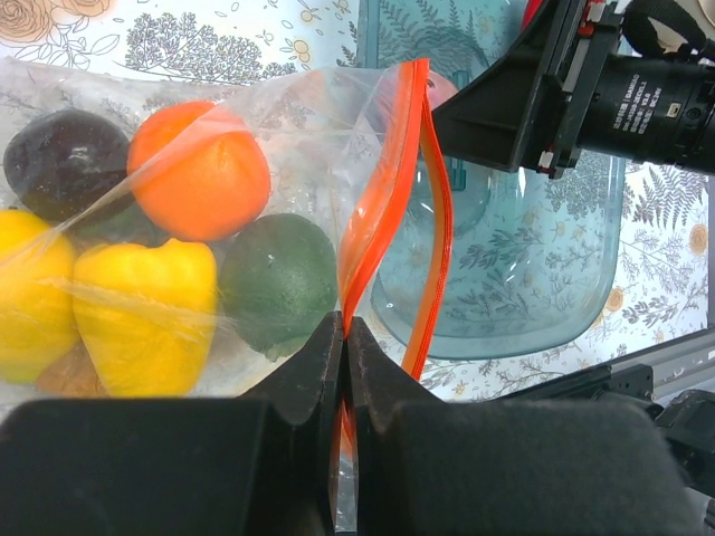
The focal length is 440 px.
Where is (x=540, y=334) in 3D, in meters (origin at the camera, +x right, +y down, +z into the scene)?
(0.200, 0.065, 0.455)

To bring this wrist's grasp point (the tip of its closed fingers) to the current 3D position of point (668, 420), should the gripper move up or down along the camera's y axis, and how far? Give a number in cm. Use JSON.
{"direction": "down", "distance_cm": 11.9}

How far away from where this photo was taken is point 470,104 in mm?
263

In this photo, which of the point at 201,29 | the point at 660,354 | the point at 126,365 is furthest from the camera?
the point at 660,354

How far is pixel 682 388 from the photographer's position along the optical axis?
57.5cm

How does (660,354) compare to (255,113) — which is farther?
(660,354)

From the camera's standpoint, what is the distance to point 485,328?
1.391 feet

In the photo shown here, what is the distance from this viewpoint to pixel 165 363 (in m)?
0.225

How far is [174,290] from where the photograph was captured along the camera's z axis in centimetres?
22.2

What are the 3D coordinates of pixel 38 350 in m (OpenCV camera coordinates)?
(-0.153, 0.038, 0.213)

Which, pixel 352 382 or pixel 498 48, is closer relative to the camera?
pixel 352 382

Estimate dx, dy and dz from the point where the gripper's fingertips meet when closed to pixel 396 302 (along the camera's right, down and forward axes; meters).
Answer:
(0.042, 0.008, 0.230)

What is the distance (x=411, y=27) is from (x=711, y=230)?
49.9 centimetres

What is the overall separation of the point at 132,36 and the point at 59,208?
0.133 m

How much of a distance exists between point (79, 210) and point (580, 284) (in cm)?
46.8

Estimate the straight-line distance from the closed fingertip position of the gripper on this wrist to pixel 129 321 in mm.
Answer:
124

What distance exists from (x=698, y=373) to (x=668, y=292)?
5.54 inches

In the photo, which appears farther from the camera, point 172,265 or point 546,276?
point 546,276

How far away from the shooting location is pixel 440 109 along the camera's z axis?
10.88 inches

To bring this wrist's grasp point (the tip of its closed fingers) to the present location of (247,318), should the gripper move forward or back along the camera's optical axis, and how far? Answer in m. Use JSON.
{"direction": "forward", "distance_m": 0.094}

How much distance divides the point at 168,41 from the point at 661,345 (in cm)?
63.0

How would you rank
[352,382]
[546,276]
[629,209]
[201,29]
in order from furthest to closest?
[629,209] → [546,276] → [201,29] → [352,382]

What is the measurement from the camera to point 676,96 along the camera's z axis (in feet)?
0.743

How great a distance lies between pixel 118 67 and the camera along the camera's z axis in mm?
281

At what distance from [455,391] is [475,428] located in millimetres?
407

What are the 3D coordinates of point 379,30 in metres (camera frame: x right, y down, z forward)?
(0.025, -0.197, 0.354)

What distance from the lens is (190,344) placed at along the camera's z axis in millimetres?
230
